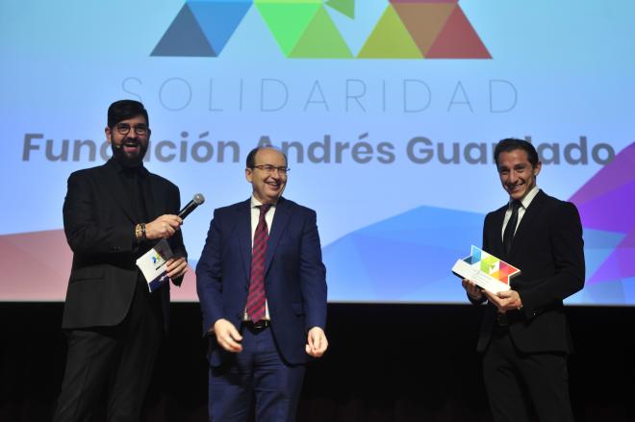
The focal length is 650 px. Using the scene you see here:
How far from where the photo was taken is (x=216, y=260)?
2.34 meters

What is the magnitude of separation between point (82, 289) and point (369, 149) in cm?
166

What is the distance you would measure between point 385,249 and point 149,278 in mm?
1385

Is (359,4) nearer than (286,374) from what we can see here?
No

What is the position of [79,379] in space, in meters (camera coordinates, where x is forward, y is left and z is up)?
(2.30, 0.84, -0.59)

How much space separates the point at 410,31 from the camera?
3.60m

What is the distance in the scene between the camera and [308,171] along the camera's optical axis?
3.43m

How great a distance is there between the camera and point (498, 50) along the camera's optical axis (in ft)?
11.7

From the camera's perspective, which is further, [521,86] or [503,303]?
[521,86]

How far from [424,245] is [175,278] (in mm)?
1397

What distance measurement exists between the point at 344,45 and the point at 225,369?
6.74 ft

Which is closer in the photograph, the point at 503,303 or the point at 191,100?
the point at 503,303

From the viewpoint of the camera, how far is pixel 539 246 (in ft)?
7.96

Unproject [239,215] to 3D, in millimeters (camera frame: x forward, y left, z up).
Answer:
(2410, 290, -18)

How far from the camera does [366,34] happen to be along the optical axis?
11.7ft

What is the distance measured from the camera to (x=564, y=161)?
11.2 feet

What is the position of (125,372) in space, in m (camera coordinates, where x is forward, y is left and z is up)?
(2.38, 0.70, -0.59)

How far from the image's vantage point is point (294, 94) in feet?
11.5

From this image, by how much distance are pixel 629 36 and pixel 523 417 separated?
7.48 feet

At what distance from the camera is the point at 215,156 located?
3447 millimetres

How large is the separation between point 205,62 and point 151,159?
609 millimetres
